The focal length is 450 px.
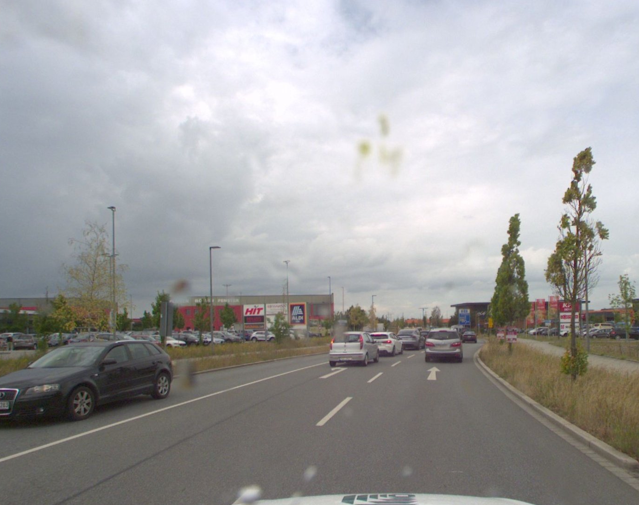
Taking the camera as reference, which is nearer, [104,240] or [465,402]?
[465,402]

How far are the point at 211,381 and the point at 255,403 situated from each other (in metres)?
6.06

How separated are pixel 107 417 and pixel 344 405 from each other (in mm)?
4449

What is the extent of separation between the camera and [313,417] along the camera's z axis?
7520 millimetres

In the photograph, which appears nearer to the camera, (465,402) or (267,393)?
(465,402)

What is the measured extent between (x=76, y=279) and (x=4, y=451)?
19019 mm

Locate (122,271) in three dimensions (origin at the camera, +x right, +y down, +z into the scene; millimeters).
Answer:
(-10027, 1120, 24762)

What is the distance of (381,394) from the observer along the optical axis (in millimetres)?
10155

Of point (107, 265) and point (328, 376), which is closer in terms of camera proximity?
point (328, 376)

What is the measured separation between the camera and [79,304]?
2310 cm

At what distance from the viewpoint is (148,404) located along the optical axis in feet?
33.2

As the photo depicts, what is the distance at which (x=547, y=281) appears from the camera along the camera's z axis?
10503 mm

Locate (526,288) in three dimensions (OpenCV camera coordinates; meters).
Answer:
(10.50, 1.75, 21.67)

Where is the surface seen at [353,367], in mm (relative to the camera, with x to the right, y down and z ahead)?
(1414, 4626, 17791)

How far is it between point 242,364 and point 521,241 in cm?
1535

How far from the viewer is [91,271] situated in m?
24.1

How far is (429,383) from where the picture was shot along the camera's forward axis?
1202 cm

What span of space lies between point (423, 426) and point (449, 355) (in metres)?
13.5

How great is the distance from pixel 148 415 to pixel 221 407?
131 centimetres

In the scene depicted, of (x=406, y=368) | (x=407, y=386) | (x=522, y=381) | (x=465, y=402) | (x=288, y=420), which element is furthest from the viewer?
(x=406, y=368)

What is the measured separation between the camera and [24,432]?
7.62 meters

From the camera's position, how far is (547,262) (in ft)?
34.7

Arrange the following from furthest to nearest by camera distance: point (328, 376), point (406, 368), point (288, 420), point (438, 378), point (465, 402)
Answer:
point (406, 368)
point (328, 376)
point (438, 378)
point (465, 402)
point (288, 420)
